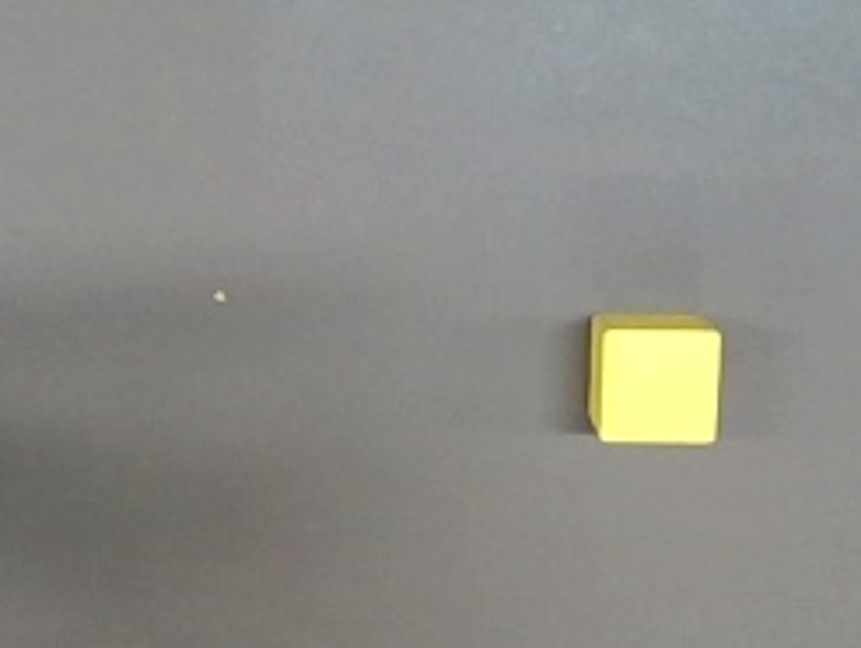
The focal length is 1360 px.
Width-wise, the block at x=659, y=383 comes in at 5.6 centimeters.
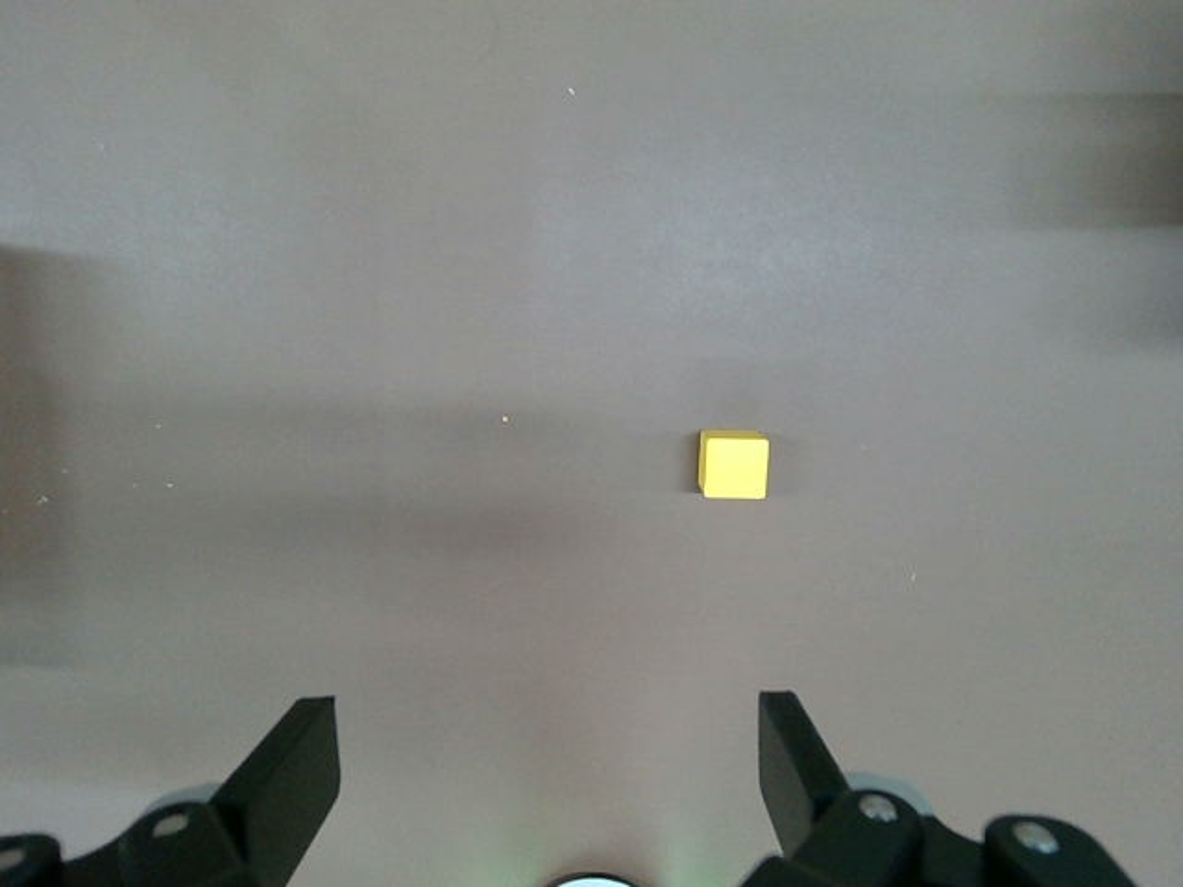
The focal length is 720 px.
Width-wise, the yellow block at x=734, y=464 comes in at 5.6 centimeters.
